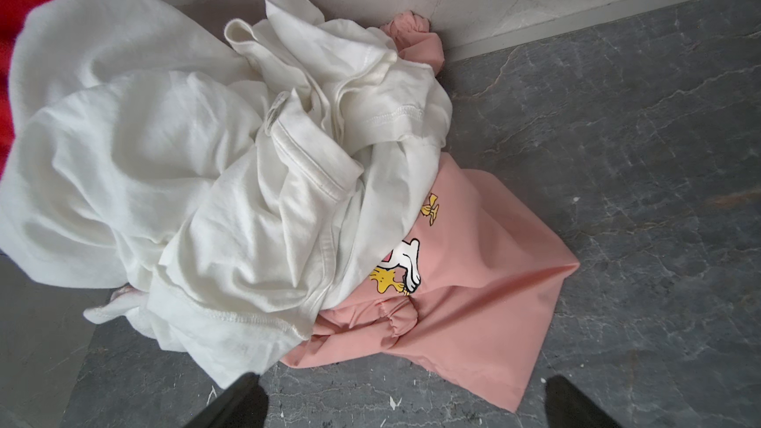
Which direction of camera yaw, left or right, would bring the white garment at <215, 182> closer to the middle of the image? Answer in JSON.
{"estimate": "left"}
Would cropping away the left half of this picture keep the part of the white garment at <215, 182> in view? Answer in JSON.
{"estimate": "no"}
